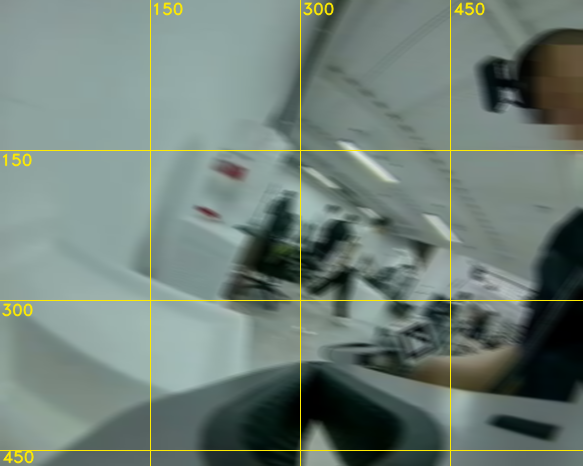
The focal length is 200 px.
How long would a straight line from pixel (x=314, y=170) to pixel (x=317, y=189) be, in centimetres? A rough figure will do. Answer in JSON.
{"answer_cm": 53}

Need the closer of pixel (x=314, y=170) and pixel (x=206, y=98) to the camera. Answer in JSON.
{"answer": "pixel (x=206, y=98)"}

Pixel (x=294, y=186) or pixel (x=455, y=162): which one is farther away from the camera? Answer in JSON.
{"answer": "pixel (x=294, y=186)"}

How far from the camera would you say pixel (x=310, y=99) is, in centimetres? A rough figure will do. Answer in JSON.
{"answer_cm": 319}

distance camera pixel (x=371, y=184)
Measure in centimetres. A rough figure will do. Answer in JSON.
{"answer_cm": 500}

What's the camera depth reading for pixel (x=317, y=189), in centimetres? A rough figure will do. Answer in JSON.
{"answer_cm": 534}

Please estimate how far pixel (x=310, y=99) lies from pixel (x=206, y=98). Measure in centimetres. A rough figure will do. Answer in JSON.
{"answer_cm": 301}

